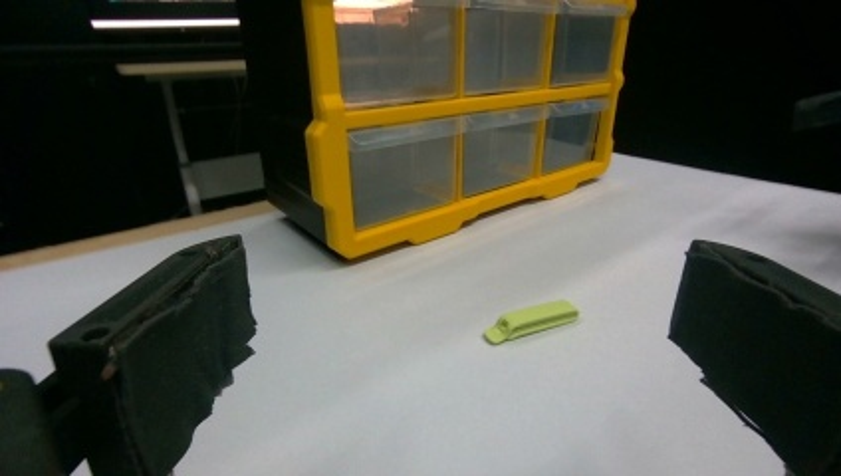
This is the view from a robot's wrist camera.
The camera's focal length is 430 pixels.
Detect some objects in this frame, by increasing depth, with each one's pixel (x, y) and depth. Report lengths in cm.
green plastic clip: [550, 314]; 27.1 cm
yellow black drawer organizer: [383, 123]; 33.3 cm

